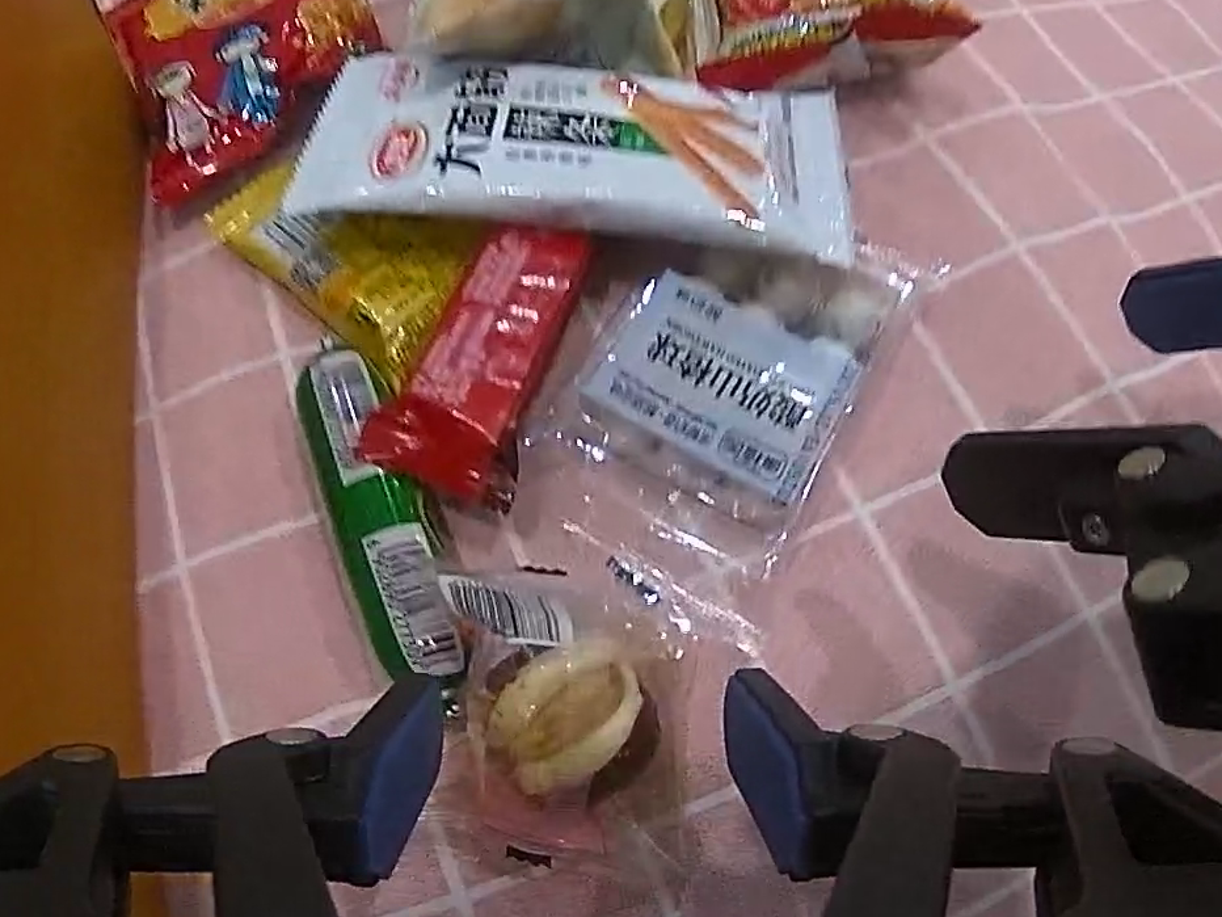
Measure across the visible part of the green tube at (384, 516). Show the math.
Real span ≈ 2.2 cm
Endpoints: (332, 534), (428, 501)
Apparent span = sqrt((428 - 332)^2 + (534 - 501)^2) = 102 px
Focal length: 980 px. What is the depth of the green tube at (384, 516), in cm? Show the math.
Distance = focal length * real span / apparent span = 980 * 2.2 / 102 = 21.1 cm
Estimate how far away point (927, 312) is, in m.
0.244
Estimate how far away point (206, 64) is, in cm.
27.0
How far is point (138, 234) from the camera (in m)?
0.269
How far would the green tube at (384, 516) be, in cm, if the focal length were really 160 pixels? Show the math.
Distance = focal length * real span / apparent span = 160 * 2.2 / 102 = 3.5 cm
